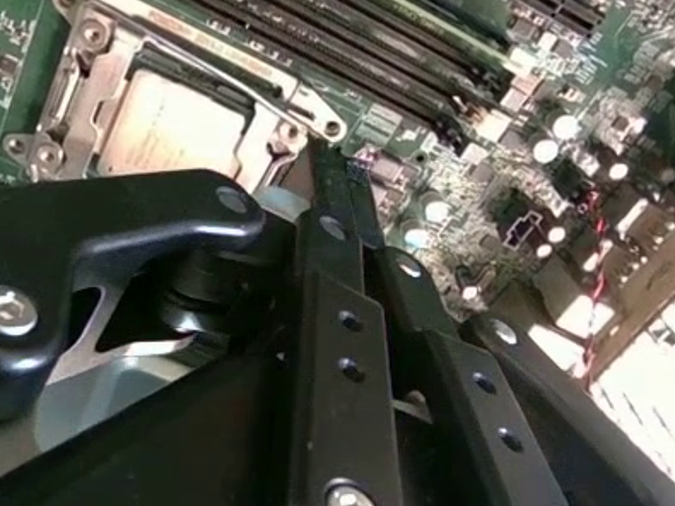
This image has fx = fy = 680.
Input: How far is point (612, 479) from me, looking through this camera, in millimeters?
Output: Point (612, 479) sits about 99mm away.
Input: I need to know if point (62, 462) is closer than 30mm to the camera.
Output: No
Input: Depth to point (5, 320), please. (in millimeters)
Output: Point (5, 320) sits about 68mm away.
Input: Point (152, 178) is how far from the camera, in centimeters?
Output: It's roughly 10.6cm from the lens.
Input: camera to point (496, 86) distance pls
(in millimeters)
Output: Looks like 209mm.
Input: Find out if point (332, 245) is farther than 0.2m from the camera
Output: No
